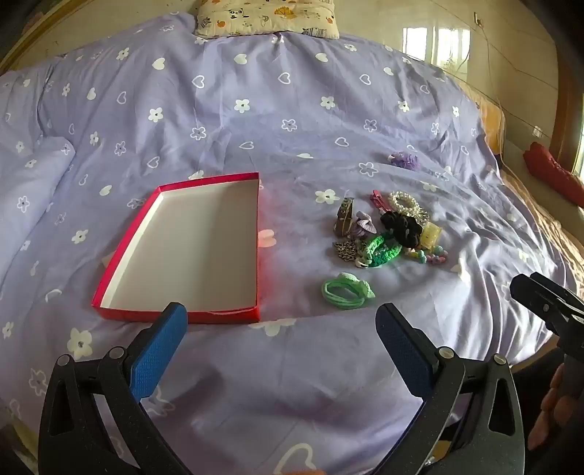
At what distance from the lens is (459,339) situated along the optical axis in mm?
168

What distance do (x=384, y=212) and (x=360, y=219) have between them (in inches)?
2.51

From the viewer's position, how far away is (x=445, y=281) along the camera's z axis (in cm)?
20.4

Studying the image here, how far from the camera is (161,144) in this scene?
19.18 inches

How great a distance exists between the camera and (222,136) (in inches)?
20.86

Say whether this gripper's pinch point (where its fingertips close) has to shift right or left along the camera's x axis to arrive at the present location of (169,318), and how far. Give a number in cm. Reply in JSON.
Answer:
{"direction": "left", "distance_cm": 4.9}

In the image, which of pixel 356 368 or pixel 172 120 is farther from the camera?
pixel 172 120

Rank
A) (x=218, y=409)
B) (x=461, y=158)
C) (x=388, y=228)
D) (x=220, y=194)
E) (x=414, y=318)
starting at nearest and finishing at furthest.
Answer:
(x=218, y=409) → (x=414, y=318) → (x=388, y=228) → (x=220, y=194) → (x=461, y=158)

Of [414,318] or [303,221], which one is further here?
[303,221]

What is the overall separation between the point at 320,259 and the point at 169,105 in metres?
0.56

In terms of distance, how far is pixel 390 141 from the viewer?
0.57 metres

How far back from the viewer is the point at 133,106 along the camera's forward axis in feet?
1.44

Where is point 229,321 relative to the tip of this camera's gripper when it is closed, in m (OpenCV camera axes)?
(-0.050, 0.042, 0.070)

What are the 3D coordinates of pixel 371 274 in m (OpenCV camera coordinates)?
(0.105, 0.039, 0.250)

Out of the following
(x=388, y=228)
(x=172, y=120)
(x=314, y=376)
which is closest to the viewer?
(x=314, y=376)

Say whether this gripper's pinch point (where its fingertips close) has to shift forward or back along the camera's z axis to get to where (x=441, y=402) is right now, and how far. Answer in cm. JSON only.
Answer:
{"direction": "back", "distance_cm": 9.0}

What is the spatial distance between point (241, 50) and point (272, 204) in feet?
1.61

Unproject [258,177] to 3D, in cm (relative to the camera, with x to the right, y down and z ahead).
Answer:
(-4.4, -11.8, 41.0)

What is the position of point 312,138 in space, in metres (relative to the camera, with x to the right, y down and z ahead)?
(0.080, -0.267, 0.544)

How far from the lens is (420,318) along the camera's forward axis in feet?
0.58

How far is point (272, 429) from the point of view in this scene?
0.393 ft

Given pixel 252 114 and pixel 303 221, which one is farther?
pixel 252 114

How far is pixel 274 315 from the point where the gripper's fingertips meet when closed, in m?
0.10

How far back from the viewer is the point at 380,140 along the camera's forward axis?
0.56m

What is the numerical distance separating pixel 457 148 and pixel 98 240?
1.02m

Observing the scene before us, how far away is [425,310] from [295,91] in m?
0.62

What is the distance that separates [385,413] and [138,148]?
0.70m
